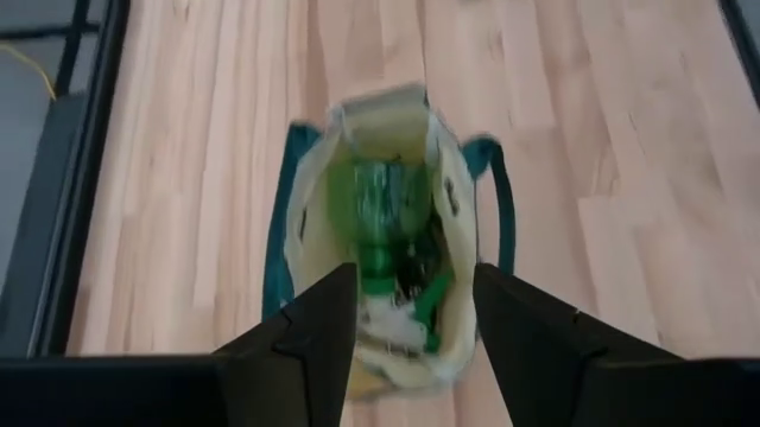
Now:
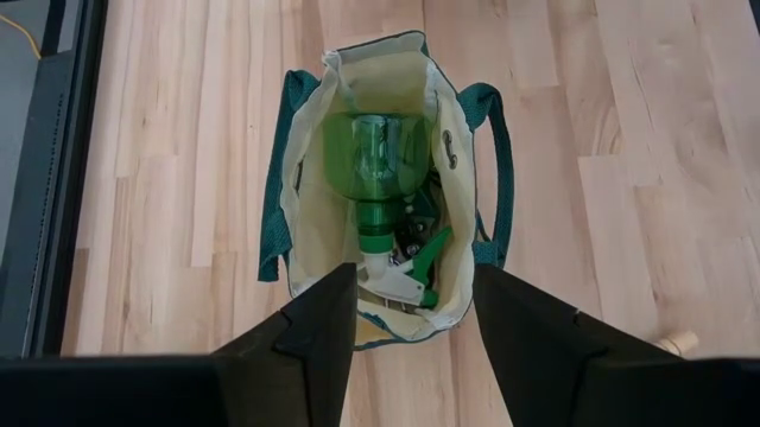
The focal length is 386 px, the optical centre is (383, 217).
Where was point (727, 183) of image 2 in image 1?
[724, 223]
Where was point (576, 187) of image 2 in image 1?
[576, 227]
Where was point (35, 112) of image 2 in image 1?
[46, 150]
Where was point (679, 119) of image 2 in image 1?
[675, 160]
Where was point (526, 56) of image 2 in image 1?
[524, 99]
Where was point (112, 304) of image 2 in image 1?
[112, 343]
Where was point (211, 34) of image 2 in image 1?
[220, 77]
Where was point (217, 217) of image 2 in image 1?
[221, 255]
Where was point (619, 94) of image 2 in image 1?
[615, 135]
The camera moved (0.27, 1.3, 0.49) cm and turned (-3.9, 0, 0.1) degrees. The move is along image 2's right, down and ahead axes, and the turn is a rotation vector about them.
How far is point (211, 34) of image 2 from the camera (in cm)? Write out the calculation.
Same point in image 1: (220, 77)
Lens distortion: small
Without the rotation = (220, 77) rotated by (3.9, 0, -0.1) degrees = (215, 47)
Shift in y = 47 - 34 = 13 px
Pixels from centre = 47 - 217 = -170 px
Depth = (focal length * move down - pixels from centre * move ahead) / shift = (386 * 1.3 - (-170) * 0.49) / 13 = (501.8 - (-83.3)) / 13 = 585.1 / 13 = 45.0 cm
